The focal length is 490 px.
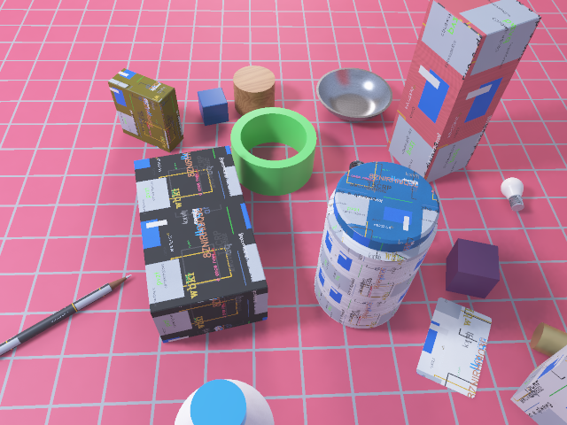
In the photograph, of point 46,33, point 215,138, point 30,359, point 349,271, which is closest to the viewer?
point 349,271

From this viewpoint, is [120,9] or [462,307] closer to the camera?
[462,307]

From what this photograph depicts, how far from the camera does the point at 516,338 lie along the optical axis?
1.543ft

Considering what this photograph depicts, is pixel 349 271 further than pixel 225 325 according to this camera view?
No

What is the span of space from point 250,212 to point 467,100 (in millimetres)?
256

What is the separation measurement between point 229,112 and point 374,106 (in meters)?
0.194

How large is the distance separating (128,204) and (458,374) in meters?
0.386

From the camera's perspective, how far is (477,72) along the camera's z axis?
45.7 centimetres

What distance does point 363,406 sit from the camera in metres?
0.427

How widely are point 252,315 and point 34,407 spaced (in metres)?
0.201

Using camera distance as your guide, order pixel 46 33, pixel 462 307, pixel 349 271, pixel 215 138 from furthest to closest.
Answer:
1. pixel 46 33
2. pixel 215 138
3. pixel 462 307
4. pixel 349 271

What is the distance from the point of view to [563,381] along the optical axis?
14.55 inches

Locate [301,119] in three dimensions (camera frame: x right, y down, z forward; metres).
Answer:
(0.021, -0.109, 0.573)

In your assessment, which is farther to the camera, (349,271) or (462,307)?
(462,307)

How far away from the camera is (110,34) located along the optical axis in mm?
739

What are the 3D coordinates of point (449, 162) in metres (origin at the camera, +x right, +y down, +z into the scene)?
(0.195, -0.059, 0.571)

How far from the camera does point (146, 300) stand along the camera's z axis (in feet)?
1.575

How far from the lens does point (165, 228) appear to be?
45.1 centimetres

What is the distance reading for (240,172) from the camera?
0.557m

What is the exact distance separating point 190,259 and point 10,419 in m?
0.200

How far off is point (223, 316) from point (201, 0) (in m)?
0.581

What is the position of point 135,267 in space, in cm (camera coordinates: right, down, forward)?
(-15.2, 5.7, 50.1)

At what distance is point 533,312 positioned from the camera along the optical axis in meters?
0.487
